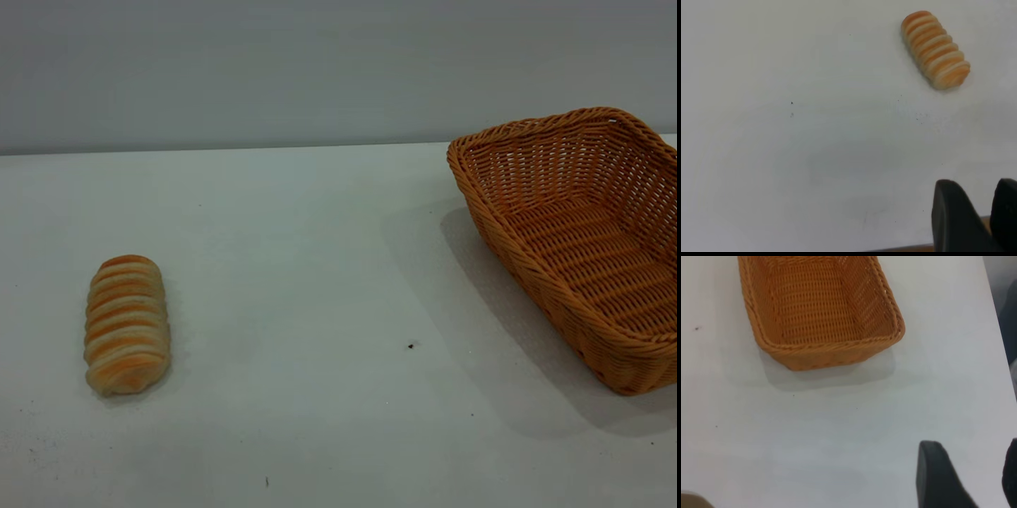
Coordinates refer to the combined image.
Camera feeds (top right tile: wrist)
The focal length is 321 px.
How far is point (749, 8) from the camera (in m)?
0.59
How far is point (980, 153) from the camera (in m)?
0.45
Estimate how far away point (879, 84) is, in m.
0.51
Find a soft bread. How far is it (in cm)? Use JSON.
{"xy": [935, 49], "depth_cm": 48.5}
